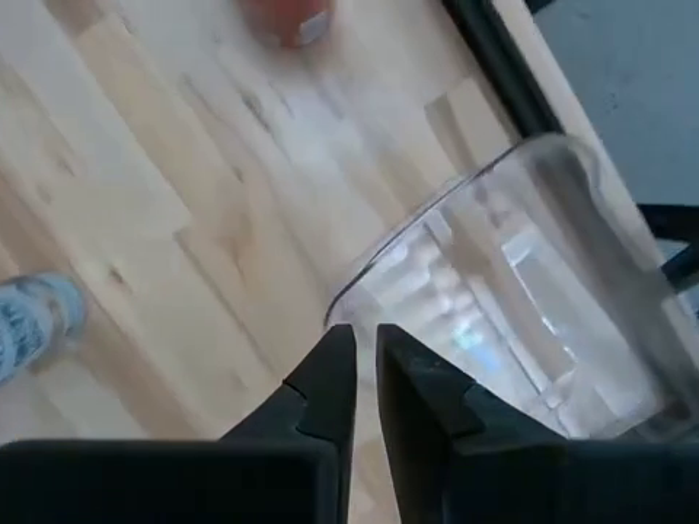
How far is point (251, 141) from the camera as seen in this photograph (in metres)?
0.329

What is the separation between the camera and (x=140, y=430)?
14.05 inches

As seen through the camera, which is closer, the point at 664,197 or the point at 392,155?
the point at 392,155

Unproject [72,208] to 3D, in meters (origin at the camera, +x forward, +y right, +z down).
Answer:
(0.328, -0.202, -0.039)

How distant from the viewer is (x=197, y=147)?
0.328 m

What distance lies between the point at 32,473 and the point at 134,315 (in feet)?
1.118

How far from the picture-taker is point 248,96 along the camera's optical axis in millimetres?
325

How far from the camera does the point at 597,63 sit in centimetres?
115.1

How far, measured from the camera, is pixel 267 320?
0.350 meters

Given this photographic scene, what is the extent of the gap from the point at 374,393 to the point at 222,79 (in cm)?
25.6

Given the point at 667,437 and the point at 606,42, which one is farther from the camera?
the point at 606,42

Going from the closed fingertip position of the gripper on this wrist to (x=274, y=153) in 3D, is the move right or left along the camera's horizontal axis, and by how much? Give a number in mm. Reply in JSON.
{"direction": "left", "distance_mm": 57}

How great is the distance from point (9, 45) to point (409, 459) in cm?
38.1

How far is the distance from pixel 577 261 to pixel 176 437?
33.2cm

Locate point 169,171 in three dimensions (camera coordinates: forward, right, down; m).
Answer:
(0.329, -0.129, -0.065)

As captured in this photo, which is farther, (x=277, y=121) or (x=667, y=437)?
(x=667, y=437)

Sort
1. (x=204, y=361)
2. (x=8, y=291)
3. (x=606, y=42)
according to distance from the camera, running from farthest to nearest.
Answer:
(x=606, y=42) > (x=204, y=361) > (x=8, y=291)

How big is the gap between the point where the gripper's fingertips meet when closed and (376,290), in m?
0.241

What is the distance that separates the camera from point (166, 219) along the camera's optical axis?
13.14 inches

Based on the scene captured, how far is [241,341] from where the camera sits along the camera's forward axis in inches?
13.83

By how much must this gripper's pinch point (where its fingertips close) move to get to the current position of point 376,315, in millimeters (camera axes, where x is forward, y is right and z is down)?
(243, 16, 20)

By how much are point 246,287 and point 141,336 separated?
0.089 metres

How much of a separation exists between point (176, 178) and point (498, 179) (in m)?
0.229

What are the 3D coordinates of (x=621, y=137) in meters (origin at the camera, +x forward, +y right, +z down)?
(1.181, 0.654, -0.301)

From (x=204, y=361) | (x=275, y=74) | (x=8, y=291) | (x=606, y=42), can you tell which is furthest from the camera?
(x=606, y=42)

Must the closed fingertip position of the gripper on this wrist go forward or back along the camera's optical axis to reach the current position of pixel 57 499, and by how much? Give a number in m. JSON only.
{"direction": "back", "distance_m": 0.076}

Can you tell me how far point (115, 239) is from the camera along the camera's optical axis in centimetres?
33.4
